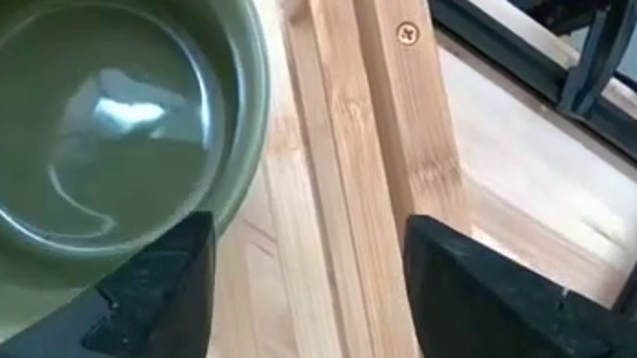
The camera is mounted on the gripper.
I want to know how far the green mug near column 19, row 89 is from the camera. Roughly is fine.
~16 cm
What depth does the camera see the spot at column 122, row 347 at? Roughly is fine.
~6 cm
So how far away from us is the spot at column 122, row 125 in this picture? Roughly is fine.
~16 cm
Let me check the distance from the spot at column 401, row 333 to the spot at column 540, row 54. Roughly is fine.
~27 cm
